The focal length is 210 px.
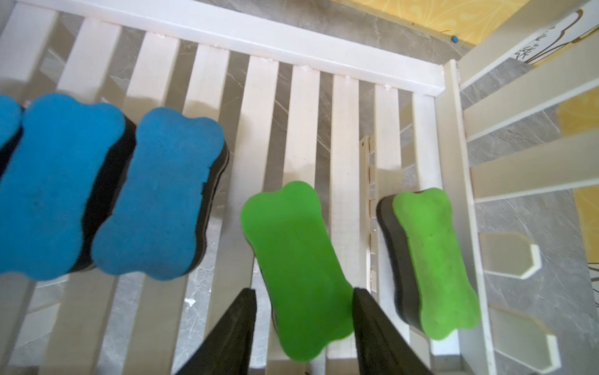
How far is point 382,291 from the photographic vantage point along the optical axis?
0.12 m

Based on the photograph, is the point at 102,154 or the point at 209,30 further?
the point at 209,30

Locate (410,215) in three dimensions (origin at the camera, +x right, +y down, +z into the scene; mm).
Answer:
(60, 17, 114)

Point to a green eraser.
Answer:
(298, 270)

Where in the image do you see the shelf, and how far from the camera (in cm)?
[324,65], 14.6 cm

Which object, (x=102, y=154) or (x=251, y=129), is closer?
(x=102, y=154)

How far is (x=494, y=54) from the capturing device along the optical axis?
13.0 centimetres

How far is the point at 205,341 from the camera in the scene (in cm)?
6.8

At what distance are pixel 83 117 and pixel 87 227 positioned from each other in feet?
0.15

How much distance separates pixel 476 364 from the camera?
11.3 cm

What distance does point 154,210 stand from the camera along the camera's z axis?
0.09 metres

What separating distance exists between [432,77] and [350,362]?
18.5 centimetres

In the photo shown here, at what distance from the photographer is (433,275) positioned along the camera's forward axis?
0.11 metres

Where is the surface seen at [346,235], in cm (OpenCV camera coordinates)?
(2.8, 3.0, 12.5)

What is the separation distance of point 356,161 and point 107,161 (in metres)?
0.13

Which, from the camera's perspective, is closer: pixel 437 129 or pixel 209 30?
pixel 209 30

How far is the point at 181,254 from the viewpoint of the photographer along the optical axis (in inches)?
3.47

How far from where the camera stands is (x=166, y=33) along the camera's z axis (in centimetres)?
13.0

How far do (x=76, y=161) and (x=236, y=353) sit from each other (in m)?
0.10
